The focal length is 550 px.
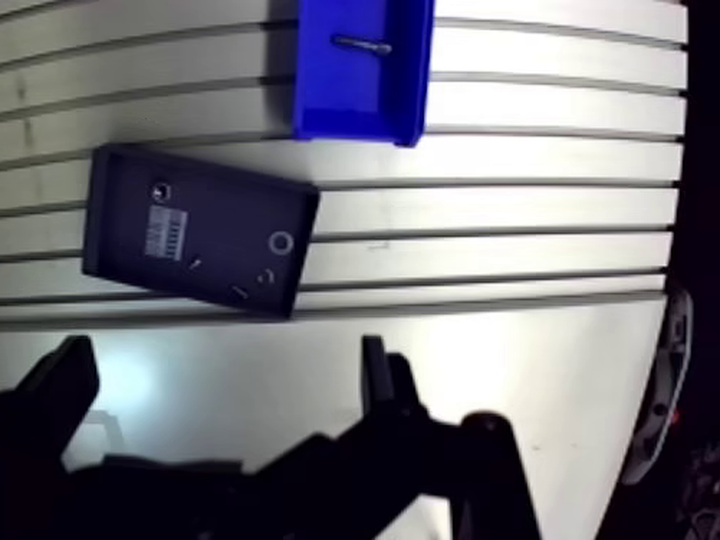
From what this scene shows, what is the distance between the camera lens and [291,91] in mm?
468

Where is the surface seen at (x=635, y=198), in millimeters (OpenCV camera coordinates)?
(294, -76, 530)

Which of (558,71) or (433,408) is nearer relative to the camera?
(558,71)

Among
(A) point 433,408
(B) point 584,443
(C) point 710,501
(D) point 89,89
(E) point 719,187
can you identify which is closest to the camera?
(D) point 89,89

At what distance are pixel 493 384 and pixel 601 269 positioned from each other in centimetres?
17.3

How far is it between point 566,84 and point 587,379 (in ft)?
1.082

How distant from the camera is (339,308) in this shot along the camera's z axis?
549mm

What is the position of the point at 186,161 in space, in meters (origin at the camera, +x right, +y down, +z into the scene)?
(-0.150, -0.095, 0.456)

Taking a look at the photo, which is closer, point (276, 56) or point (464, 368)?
point (276, 56)

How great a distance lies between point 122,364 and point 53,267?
126 mm

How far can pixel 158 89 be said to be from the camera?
0.462 m

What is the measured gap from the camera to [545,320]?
0.561 meters

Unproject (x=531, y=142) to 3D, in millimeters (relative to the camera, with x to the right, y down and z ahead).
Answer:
(165, -122, 501)

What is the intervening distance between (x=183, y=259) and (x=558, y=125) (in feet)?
1.263

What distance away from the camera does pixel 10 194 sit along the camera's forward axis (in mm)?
473

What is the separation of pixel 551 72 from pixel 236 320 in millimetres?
391

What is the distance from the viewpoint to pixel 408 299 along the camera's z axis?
55.1cm

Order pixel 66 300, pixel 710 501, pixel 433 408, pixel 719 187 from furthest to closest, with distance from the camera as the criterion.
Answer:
pixel 710 501 → pixel 719 187 → pixel 433 408 → pixel 66 300

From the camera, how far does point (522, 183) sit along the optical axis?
520 millimetres

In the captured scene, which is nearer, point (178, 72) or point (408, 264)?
point (178, 72)

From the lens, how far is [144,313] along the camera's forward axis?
0.534 m

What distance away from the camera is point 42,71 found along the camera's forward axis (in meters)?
0.433

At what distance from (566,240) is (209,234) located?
35.7 cm
